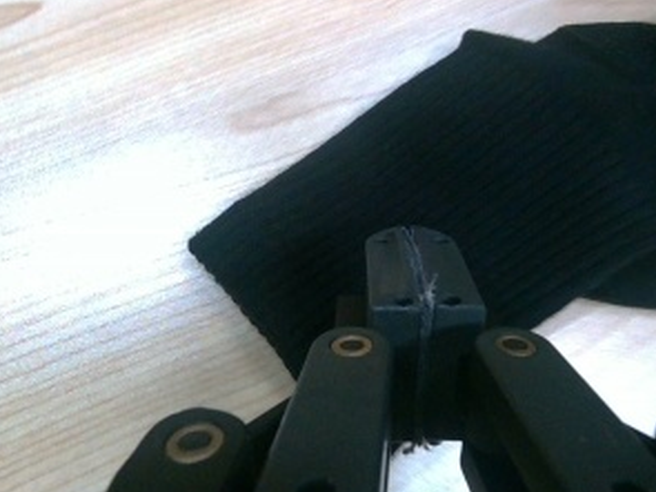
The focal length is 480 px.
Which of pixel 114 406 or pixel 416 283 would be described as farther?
pixel 114 406

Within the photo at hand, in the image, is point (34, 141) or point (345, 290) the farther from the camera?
point (34, 141)

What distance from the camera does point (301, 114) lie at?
142mm

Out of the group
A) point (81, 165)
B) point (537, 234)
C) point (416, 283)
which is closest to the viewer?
point (416, 283)

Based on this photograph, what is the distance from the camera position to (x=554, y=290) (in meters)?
0.11

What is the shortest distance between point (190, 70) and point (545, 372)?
0.12m

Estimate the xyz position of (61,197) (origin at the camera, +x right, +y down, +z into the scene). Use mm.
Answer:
(-70, -13, 131)

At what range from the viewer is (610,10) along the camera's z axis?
16.1 cm

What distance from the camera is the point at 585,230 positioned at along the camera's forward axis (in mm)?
110

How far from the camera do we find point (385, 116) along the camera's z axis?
125mm

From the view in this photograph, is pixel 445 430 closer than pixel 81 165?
Yes

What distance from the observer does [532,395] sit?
0.198 feet

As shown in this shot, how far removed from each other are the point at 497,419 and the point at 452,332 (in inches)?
0.67

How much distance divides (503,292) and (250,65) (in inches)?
3.81

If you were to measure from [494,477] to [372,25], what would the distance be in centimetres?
13.2

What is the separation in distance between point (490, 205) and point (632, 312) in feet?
0.21

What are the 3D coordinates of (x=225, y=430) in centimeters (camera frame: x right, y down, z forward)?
(-1.2, 2.2, 5.9)

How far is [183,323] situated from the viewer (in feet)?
0.41

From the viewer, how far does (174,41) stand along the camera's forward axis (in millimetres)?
144

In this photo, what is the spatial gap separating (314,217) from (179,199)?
0.147ft

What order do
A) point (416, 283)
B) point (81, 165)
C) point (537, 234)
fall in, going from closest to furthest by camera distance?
1. point (416, 283)
2. point (537, 234)
3. point (81, 165)

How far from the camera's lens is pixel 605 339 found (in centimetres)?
13.4

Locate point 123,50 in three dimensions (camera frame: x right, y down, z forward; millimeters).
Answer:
(-58, -56, 142)
